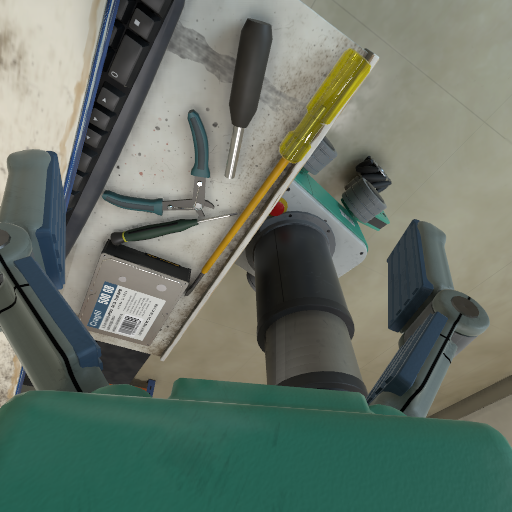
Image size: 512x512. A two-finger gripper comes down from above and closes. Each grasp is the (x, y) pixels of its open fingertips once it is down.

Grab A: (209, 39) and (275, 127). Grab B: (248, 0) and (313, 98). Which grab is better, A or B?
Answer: A

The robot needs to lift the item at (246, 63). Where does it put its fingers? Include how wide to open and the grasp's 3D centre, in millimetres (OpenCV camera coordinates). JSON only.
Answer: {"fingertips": [[215, 101], [268, 113]], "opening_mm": 46, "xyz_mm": [-12, -127, 284]}

